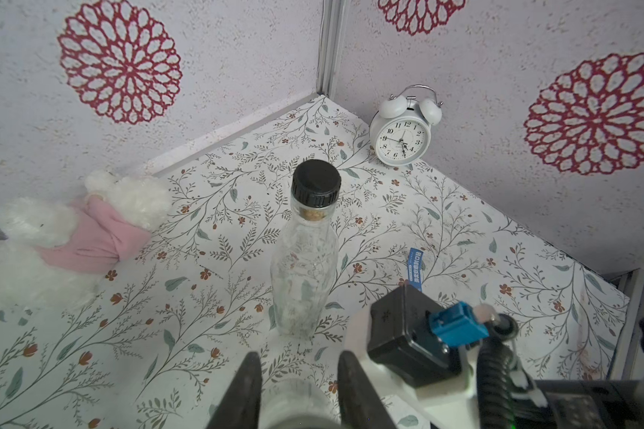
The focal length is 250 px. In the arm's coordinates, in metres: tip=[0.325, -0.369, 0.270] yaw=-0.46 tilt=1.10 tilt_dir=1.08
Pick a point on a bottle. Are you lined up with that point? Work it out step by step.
Bottle: pixel (304, 257)
Going straight down, the gripper lands at: (291, 399)
Offset right in the image ≈ 0.004 m
Offset up in the image ≈ 0.076 m
Image right, in the arm's axes = (cos(yaw), sin(yaw)) = (cos(-0.46), sin(-0.46)) = (0.896, -0.444)
Image up, in the arm's axes = (-sin(yaw), cos(yaw)) = (0.444, 0.896)
Move = offset right × image right + offset up × image up = 0.004 × (0.896, -0.444) + 0.076 × (0.444, 0.896) = (0.037, 0.066) m
Target = tip + move = (0.325, -0.369) + (0.037, 0.066) = (0.362, -0.303) m
Distance to move = √(0.037² + 0.066²) = 0.076 m
Lined up (within 0.02 m)? 0.076 ≥ 0.02, so no
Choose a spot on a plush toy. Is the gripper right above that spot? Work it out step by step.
Plush toy: pixel (65, 244)
Going straight down, the gripper lands at: (291, 399)
Offset right in the image ≈ -0.259 m
Offset up in the image ≈ 0.132 m
Image right, in the arm's axes = (cos(yaw), sin(yaw)) = (cos(-0.46), sin(-0.46)) = (0.896, -0.444)
Image up, in the arm's axes = (-sin(yaw), cos(yaw)) = (0.444, 0.896)
Move = offset right × image right + offset up × image up = -0.259 × (0.896, -0.444) + 0.132 × (0.444, 0.896) = (-0.173, 0.233) m
Target = tip + move = (0.325, -0.369) + (-0.173, 0.233) = (0.152, -0.136) m
Distance to move = √((-0.173)² + 0.233²) = 0.290 m
Lined up (within 0.02 m)? 0.290 ≥ 0.02, so no
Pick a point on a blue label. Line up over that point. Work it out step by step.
Blue label: pixel (414, 254)
Going straight down, the gripper lands at: (291, 399)
Offset right in the image ≈ 0.201 m
Offset up in the image ≈ 0.190 m
Image right, in the arm's axes = (cos(yaw), sin(yaw)) = (cos(-0.46), sin(-0.46)) = (0.896, -0.444)
Image up, in the arm's axes = (-sin(yaw), cos(yaw)) = (0.444, 0.896)
Move = offset right × image right + offset up × image up = 0.201 × (0.896, -0.444) + 0.190 × (0.444, 0.896) = (0.264, 0.081) m
Target = tip + move = (0.325, -0.369) + (0.264, 0.081) = (0.589, -0.288) m
Distance to move = √(0.264² + 0.081²) = 0.276 m
Already lined up (within 0.02 m)? 0.276 ≥ 0.02, so no
